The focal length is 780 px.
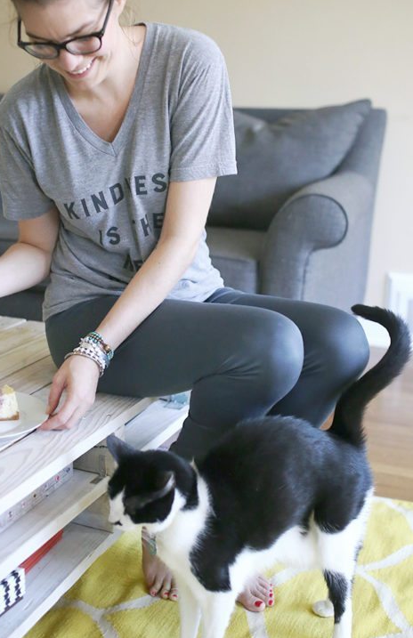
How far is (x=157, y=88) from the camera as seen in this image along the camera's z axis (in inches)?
51.9

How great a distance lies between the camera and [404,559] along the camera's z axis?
1.49 metres

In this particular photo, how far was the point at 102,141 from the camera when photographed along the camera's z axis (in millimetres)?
1322

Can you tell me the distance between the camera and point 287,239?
2104 mm

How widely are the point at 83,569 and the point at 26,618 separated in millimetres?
149

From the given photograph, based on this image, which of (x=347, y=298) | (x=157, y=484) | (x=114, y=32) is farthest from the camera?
(x=347, y=298)

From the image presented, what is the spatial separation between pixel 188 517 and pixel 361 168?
175 cm

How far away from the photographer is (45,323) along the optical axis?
1430 millimetres

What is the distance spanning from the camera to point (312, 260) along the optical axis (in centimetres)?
213

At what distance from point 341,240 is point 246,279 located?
281 mm

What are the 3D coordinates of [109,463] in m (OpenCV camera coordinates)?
(-0.16, 0.23, 1.26)

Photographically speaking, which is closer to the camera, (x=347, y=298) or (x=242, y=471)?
(x=242, y=471)

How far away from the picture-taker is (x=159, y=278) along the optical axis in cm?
127

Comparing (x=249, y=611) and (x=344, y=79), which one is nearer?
(x=249, y=611)

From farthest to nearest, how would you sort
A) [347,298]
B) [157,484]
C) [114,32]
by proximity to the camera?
[347,298] → [114,32] → [157,484]

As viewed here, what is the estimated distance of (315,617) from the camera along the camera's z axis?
4.33ft

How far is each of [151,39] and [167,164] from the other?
0.74ft

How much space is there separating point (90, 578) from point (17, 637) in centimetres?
35

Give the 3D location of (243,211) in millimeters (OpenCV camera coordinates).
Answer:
(123, -359, 2577)

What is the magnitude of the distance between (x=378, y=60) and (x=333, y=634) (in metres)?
2.12

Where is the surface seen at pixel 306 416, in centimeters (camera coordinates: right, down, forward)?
(17, 17, 134)

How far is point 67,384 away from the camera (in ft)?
3.84
